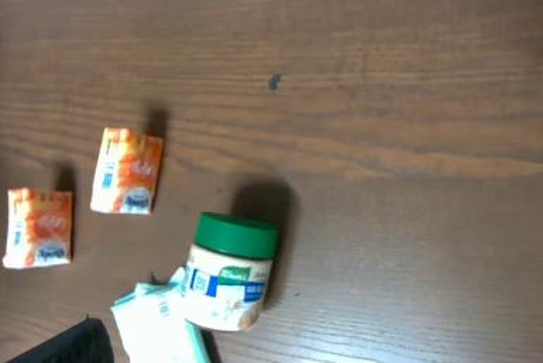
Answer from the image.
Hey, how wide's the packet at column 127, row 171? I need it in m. around 0.054 meters
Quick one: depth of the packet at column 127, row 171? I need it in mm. around 405 millimeters
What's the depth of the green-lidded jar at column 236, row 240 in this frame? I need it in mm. around 350 millimeters
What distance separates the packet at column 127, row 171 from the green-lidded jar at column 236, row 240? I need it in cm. around 13.3 centimeters
